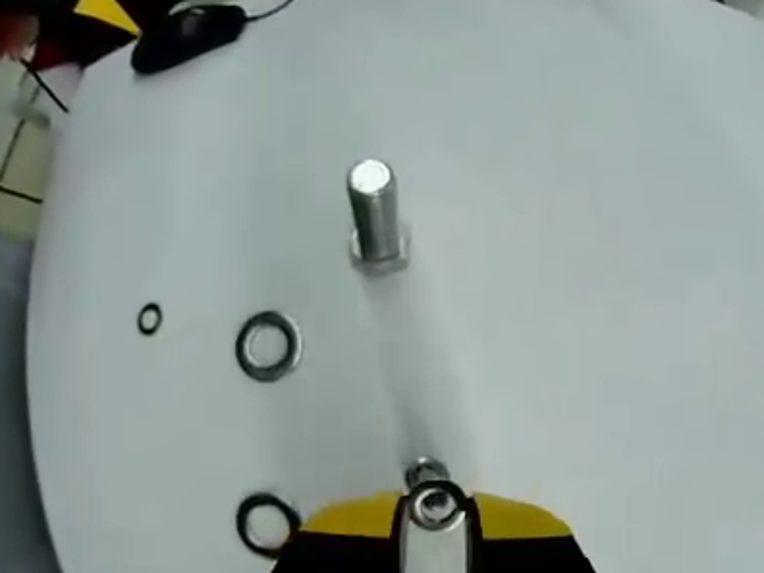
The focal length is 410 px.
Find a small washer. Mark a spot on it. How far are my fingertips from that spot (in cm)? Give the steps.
Where the fingertips would meet: pixel (430, 507), depth ~ 12.5 cm
Small washer: pixel (274, 321), depth ~ 19.6 cm
Ahead = object depth - fingertip depth = 19.6 - 12.5 = 7.1 cm
Right of the fingertips ~ -7.5 cm
Down from the fingertips ~ -6.1 cm
Straight-line distance = sqrt(ahead**2 + right**2 + down**2) = sqrt(7.1**2 + (-7.5)**2 + (-6.1)**2) = 12.0 cm
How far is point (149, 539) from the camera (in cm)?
16.2
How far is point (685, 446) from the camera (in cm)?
18.3
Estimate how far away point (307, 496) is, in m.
0.174
